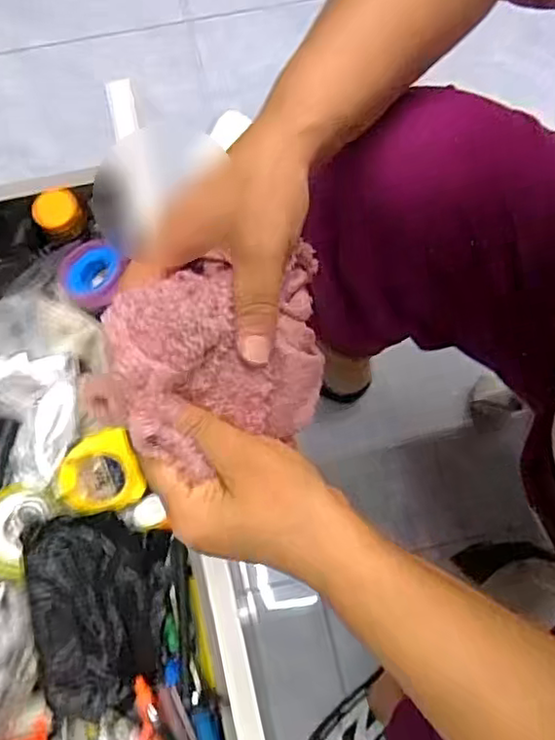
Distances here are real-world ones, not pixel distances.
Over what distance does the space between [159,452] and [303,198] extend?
5.76 inches

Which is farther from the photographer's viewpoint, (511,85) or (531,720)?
(511,85)

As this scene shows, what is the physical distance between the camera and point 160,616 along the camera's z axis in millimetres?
597

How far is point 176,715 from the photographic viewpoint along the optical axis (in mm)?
585

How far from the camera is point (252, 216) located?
310 mm

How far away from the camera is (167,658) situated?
59.4 centimetres

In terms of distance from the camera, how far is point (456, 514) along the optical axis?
33.37 inches

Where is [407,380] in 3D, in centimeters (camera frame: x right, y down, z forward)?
(17.8, 1.3, 88.2)

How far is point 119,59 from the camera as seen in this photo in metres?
0.972

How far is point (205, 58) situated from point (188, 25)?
7.2 centimetres

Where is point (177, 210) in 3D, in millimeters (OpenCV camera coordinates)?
(-52, -83, 325)

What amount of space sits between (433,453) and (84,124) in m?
0.746

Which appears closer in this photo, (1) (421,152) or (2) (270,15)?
(1) (421,152)

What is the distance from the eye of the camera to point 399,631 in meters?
0.302

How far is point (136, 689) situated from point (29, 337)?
335mm

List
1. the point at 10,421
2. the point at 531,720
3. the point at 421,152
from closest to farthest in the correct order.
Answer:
the point at 531,720, the point at 421,152, the point at 10,421

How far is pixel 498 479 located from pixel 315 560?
61.1 cm

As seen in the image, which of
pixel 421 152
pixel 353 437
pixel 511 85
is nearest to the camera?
pixel 421 152

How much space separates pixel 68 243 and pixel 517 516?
25.46 inches

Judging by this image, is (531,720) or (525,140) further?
(525,140)

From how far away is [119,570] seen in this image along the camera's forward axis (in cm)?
57.7

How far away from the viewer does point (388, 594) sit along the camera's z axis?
0.303 meters

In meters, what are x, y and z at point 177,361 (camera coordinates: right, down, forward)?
(-0.047, -0.004, 0.299)
